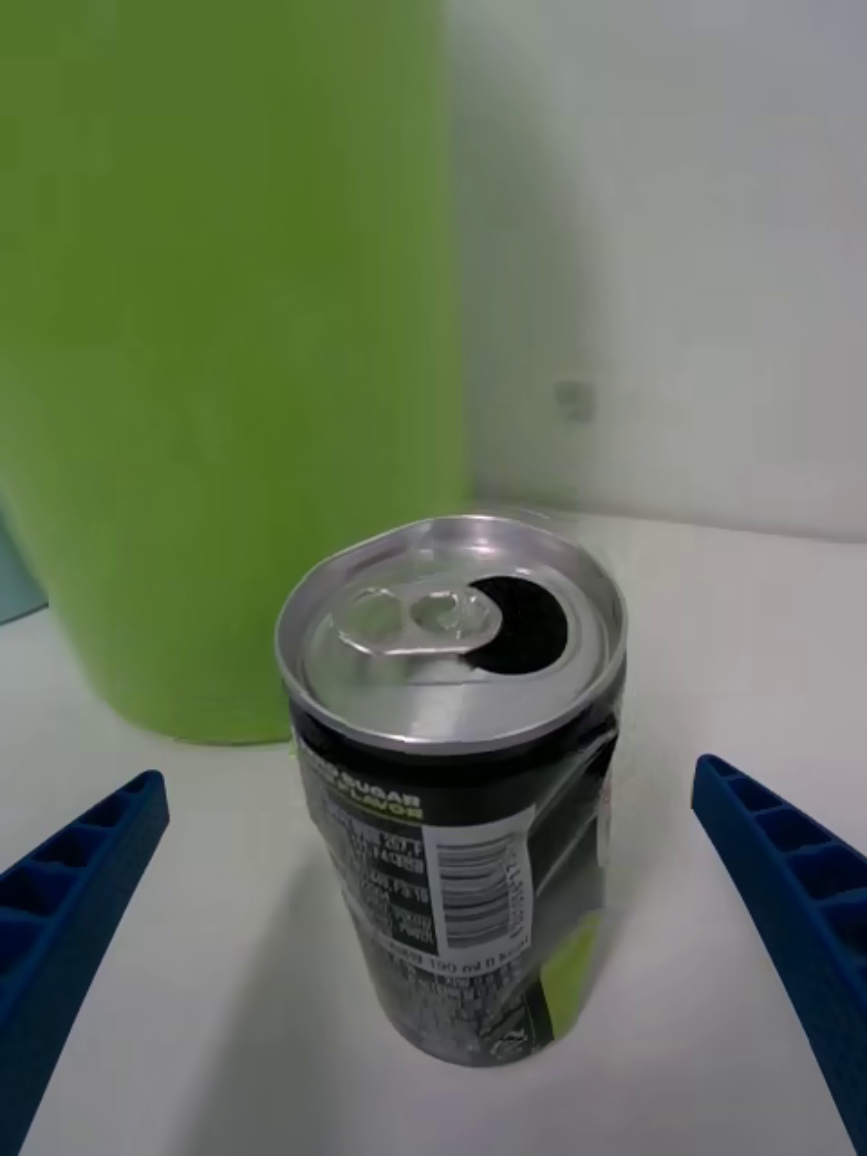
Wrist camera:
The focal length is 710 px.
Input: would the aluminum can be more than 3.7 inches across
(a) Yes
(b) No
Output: b
